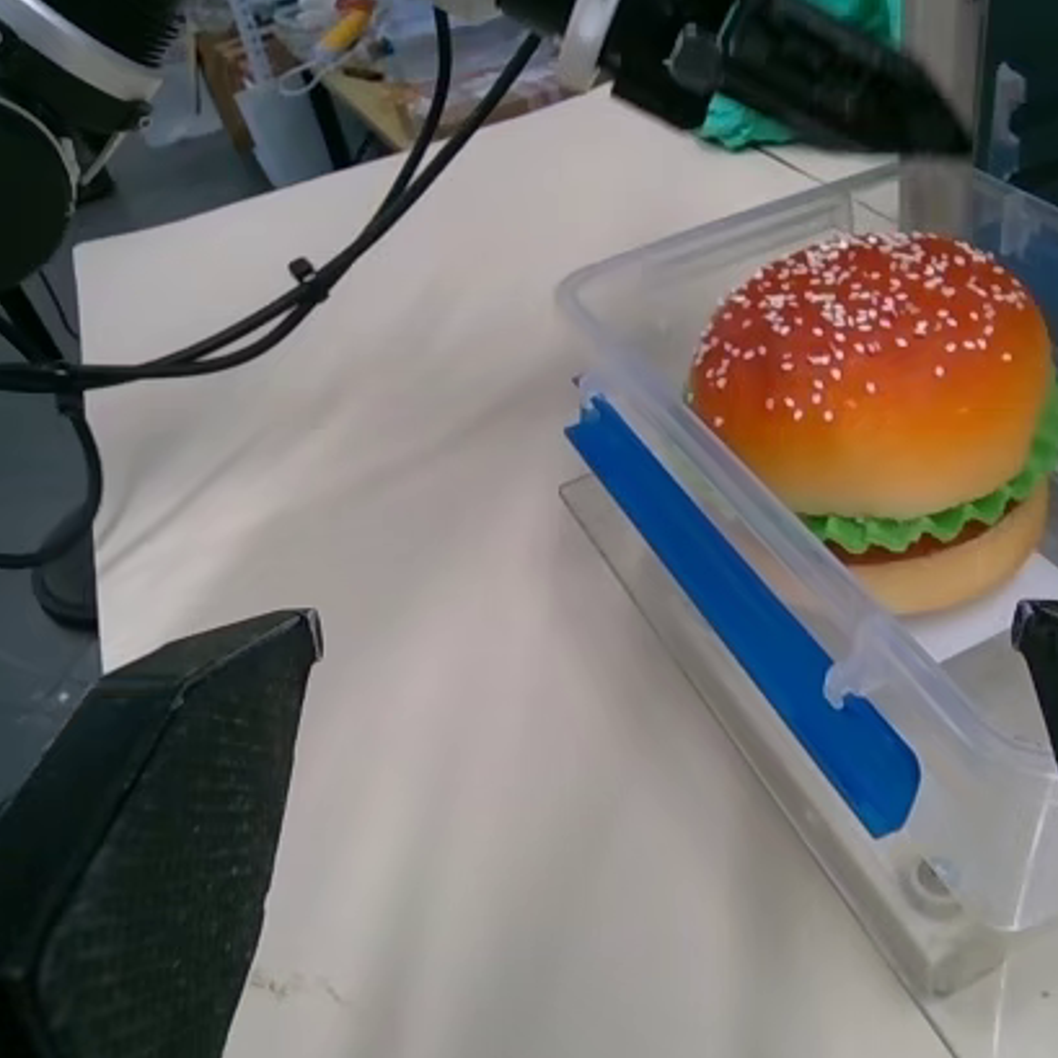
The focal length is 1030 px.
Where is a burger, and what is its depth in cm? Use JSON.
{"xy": [875, 373], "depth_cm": 23.2}
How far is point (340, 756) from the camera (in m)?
0.29
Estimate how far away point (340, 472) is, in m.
0.41
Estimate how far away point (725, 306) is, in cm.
26.6
